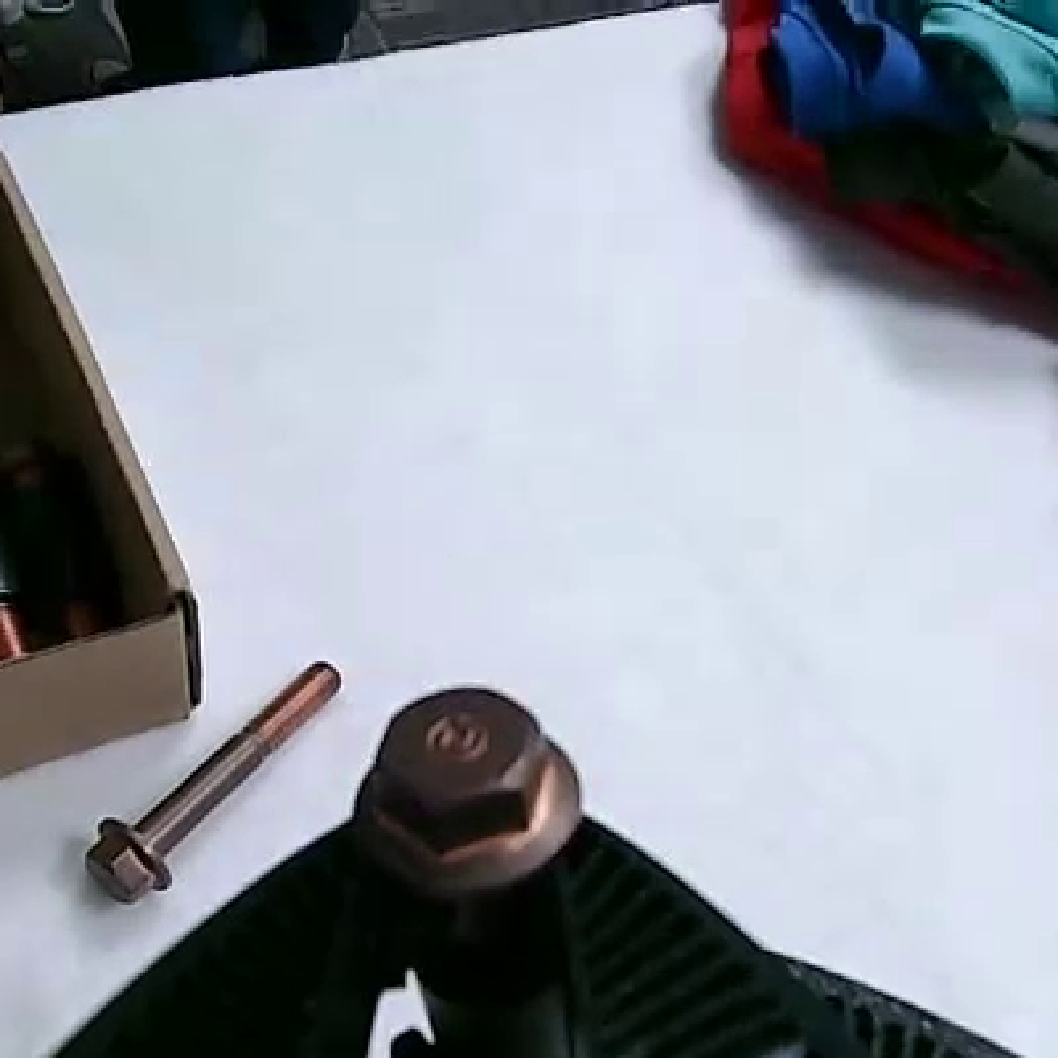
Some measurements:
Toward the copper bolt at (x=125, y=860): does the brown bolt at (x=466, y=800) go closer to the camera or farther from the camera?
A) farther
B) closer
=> A
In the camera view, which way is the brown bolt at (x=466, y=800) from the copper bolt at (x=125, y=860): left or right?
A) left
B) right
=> B
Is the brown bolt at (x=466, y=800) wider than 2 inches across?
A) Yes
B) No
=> B
